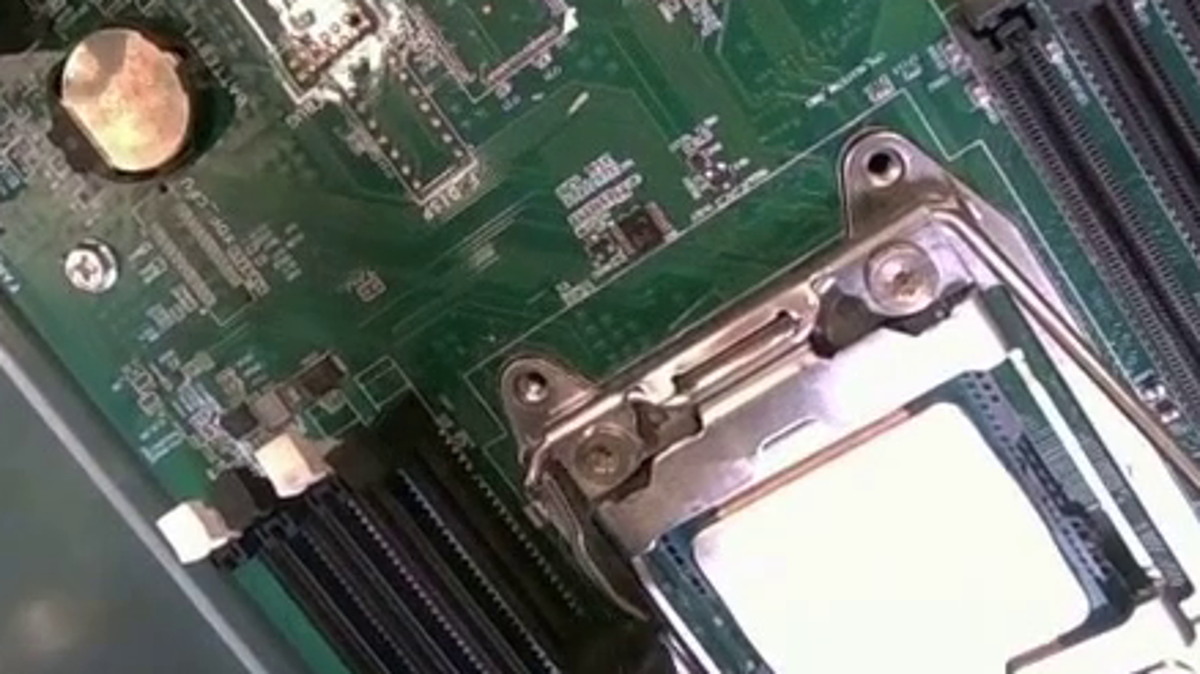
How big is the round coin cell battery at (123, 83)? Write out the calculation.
Physical size ≈ 2.1 cm
Endpoints: (87, 34), (180, 160)
Size in pixels = √((180 - 87)² + (160 - 34)²) = 157 px
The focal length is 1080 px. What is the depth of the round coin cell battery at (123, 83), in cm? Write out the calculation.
Depth = focal length · physical size / size in pixels = 1080 · 2.1 / 157 = 14.4 cm
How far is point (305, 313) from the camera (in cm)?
15.9
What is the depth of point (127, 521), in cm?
16.9
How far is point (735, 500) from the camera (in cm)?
14.8
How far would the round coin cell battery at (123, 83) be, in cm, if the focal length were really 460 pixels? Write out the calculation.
Depth = focal length · physical size / size in pixels = 460 · 2.1 / 157 = 6.2 cm
